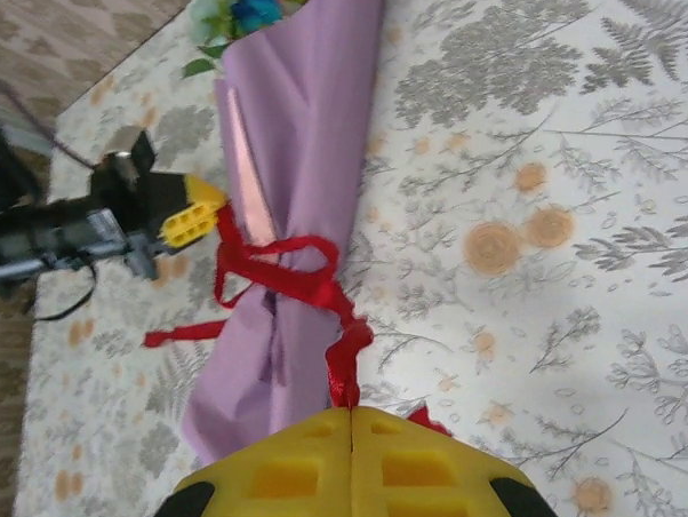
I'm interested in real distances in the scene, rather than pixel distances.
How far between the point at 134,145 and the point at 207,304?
7.02 inches

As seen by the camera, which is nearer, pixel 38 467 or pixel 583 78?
pixel 583 78

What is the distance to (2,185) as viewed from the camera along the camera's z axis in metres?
0.34

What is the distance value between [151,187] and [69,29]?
0.46m

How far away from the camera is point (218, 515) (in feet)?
0.18

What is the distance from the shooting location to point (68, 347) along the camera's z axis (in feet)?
2.16

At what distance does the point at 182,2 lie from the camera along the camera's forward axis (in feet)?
2.06

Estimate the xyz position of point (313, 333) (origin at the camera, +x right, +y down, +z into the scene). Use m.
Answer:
(-0.024, 0.058, 0.348)

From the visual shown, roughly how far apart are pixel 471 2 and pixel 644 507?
371 millimetres

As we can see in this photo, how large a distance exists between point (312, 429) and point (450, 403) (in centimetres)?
25.7

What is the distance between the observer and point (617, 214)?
27.4 centimetres

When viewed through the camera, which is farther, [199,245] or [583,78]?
[199,245]

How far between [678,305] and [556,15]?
0.22 metres

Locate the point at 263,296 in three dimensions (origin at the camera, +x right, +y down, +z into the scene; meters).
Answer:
(-0.064, 0.030, 0.356)

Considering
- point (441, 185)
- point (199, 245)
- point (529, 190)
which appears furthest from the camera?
point (199, 245)

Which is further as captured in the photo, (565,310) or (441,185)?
(441,185)

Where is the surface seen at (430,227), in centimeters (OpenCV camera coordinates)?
(6.7, -2.4, 34.8)

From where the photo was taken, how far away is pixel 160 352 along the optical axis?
20.55 inches

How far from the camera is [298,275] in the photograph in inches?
13.66

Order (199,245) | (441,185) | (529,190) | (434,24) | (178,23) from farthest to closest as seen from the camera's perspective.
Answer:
(178,23) → (199,245) → (434,24) → (441,185) → (529,190)

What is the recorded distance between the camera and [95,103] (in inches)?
29.74

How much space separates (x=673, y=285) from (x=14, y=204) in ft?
1.54

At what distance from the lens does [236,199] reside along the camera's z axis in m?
0.40
